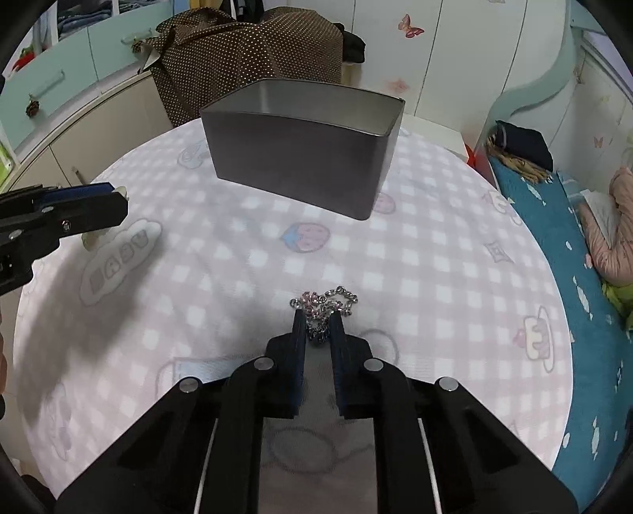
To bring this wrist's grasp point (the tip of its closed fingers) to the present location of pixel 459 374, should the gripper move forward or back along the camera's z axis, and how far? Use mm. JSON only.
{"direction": "back", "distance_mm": 19}

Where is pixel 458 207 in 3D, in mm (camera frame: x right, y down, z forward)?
(127, -45, 188)

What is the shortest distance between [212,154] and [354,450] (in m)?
0.228

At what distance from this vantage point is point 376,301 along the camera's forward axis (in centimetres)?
13.8

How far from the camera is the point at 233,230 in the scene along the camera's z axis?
0.545ft

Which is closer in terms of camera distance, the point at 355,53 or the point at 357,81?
the point at 355,53

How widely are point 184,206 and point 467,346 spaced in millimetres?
232

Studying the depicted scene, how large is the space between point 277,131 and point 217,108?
0.073 m

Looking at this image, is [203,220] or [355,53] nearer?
[203,220]

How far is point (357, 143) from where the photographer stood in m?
0.126

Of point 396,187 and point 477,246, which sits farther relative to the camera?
point 396,187

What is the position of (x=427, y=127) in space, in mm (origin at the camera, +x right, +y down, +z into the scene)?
(536, -626, 971)

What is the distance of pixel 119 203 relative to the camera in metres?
0.095

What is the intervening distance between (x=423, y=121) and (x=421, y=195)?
113.1 centimetres

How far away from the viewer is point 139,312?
0.126 metres

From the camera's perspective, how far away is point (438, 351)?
0.119 m

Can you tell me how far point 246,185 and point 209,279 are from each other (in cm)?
9.1

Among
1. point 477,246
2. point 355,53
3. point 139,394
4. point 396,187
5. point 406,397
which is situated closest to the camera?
point 406,397

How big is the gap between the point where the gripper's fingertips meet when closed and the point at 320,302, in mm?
13

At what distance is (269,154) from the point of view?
0.518 ft

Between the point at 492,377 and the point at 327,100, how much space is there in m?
0.254

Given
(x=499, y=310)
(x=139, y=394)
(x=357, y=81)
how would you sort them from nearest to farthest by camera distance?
1. (x=139, y=394)
2. (x=499, y=310)
3. (x=357, y=81)

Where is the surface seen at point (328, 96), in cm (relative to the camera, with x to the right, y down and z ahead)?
(1.1, -14.8, 19.0)

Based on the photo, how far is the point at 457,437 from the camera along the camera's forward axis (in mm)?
42

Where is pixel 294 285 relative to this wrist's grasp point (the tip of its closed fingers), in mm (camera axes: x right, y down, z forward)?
(-14, -20, 13)

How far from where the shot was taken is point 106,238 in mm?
161

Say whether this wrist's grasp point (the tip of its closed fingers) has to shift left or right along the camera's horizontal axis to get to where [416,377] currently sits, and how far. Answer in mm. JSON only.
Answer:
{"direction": "right", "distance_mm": 53}
